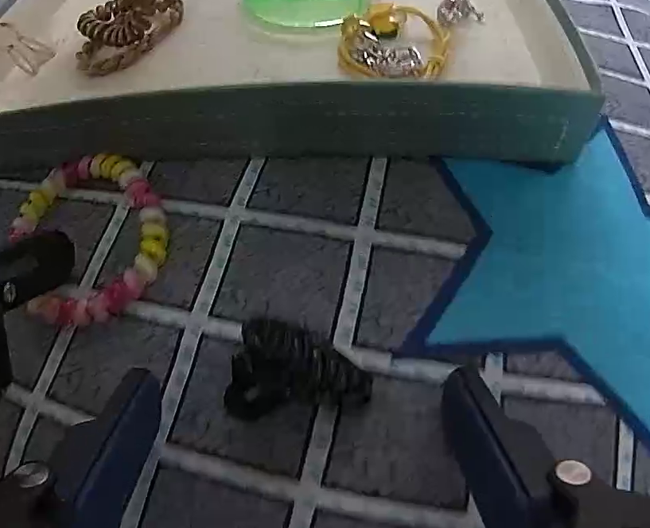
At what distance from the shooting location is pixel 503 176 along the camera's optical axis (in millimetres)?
163

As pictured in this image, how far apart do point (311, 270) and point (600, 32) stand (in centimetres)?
21.2

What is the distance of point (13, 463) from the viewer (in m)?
0.12

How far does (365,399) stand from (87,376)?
0.08m

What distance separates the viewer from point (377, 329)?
5.37 inches

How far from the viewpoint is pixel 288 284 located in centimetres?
14.6

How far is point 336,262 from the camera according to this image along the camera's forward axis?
148 mm

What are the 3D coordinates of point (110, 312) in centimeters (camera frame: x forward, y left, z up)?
(14.1, 6.6, -1.5)

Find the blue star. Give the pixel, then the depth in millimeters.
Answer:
(574,265), 143 millimeters

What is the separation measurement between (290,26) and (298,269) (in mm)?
132

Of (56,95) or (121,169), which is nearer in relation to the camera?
(121,169)

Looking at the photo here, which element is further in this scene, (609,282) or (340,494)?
(609,282)

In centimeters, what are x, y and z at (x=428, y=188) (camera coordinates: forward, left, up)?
(16.1, -3.5, 2.5)

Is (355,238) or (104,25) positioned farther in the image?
(104,25)

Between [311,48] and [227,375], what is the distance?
14.7cm

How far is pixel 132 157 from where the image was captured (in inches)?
6.77

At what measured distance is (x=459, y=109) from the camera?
146mm

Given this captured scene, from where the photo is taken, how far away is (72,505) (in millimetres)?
64
